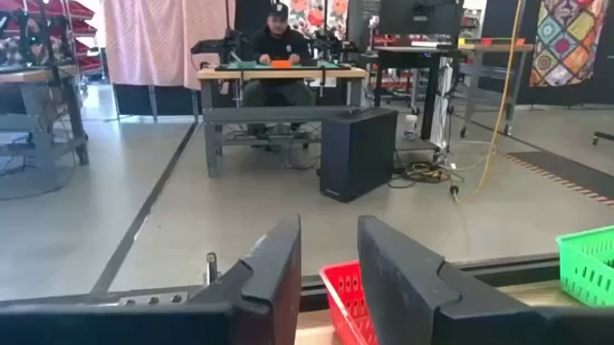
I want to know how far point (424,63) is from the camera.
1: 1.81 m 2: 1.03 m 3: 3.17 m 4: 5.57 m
3
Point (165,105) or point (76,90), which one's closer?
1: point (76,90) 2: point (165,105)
1
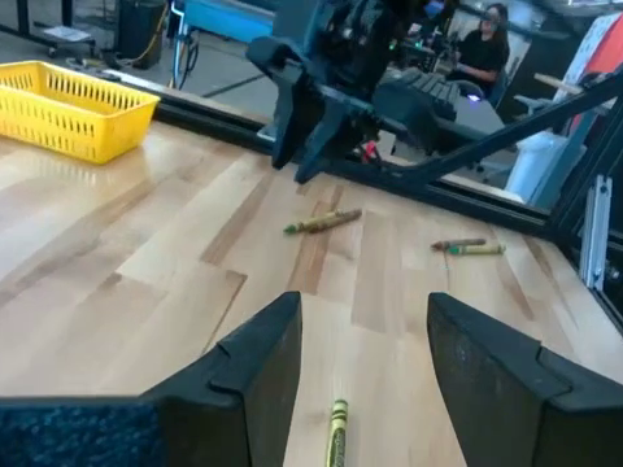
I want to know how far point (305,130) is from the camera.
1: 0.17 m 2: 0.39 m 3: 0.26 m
2
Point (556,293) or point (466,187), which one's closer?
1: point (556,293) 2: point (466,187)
1
